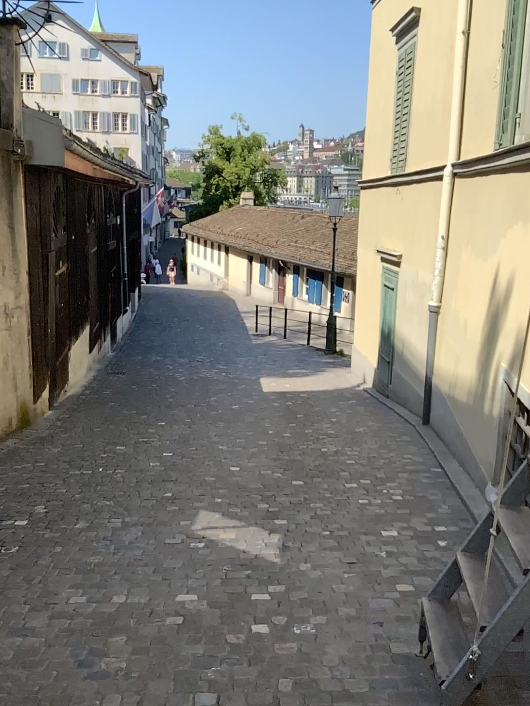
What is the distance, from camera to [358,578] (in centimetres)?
397

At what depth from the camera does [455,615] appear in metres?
3.05

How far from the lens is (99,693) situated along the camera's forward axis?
2.81 meters

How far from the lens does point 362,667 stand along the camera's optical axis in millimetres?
3022

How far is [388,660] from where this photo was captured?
121 inches

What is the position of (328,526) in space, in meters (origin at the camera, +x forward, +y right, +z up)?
(4.82, 0.39, -1.07)

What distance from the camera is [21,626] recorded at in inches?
134

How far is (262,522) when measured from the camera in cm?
491

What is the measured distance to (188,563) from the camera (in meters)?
4.20

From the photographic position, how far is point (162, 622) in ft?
11.3
